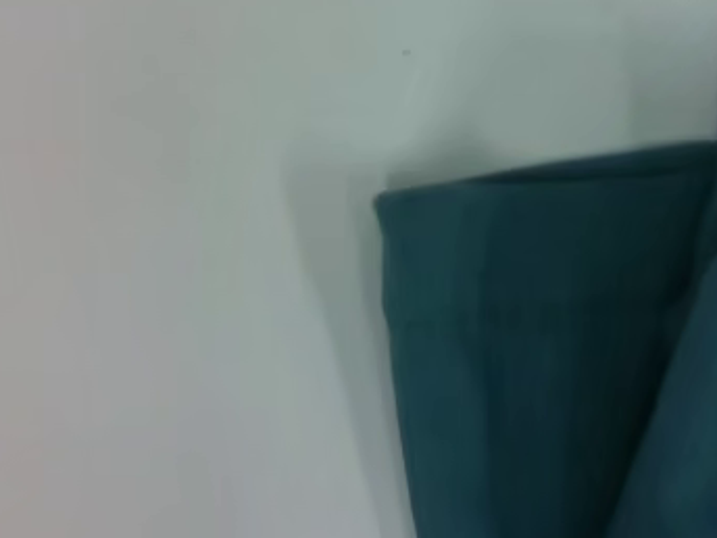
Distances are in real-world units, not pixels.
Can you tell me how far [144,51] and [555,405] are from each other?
86 millimetres

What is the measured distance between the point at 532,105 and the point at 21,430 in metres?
0.096

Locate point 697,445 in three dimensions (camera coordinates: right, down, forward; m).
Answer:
(0.052, 0.027, 0.194)

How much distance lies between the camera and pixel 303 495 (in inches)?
7.78

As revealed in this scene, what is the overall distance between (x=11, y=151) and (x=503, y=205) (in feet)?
0.252

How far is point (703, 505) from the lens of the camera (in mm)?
194

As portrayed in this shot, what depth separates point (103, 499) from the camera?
193mm

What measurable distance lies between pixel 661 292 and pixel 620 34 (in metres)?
0.046

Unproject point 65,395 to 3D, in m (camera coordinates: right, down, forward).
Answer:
(-0.044, 0.019, 0.194)

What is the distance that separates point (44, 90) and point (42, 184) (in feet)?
0.049

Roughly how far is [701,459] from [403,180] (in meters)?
0.065

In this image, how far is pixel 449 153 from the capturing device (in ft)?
0.684

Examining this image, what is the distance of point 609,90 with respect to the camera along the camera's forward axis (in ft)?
0.704

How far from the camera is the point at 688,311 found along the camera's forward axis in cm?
19.8

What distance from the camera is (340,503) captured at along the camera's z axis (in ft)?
0.650

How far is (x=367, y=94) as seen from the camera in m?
0.208

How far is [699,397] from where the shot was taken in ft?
0.639

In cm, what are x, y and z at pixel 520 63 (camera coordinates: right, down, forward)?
(2.7, -3.5, 21.3)
